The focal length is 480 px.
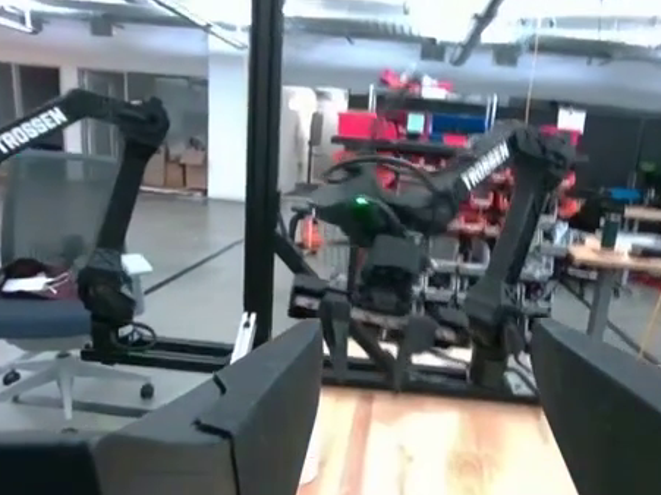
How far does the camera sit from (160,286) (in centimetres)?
351.1

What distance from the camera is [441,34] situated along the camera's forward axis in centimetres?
443.8

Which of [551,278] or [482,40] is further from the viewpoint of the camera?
[482,40]

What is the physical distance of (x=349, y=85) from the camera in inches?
187.14

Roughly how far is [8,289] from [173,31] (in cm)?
414.9

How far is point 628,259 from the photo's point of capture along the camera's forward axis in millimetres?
2044

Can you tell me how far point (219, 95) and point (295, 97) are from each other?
115.6cm

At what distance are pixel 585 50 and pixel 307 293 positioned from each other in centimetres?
484.5

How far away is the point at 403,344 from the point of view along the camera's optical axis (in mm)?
475

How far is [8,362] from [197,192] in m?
3.63

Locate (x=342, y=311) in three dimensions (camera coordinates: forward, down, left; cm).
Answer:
(46.5, 6.2, -1.2)

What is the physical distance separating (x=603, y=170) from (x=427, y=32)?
82.07 inches

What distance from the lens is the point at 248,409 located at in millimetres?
65

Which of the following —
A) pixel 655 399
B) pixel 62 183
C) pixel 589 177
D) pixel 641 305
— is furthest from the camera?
pixel 589 177

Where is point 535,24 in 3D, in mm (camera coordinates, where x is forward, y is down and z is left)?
(4226, -2068, -1896)

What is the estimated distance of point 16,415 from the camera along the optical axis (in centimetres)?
201.3

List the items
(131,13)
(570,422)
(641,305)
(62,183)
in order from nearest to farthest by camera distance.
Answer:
(570,422), (62,183), (641,305), (131,13)

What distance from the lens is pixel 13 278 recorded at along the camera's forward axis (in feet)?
6.54

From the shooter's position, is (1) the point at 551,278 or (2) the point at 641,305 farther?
(2) the point at 641,305

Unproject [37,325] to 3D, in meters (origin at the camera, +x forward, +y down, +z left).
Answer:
(1.828, 0.287, 1.060)

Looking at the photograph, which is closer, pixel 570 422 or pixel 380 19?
pixel 570 422

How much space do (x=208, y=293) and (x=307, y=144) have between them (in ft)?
6.48

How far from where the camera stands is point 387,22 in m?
4.44
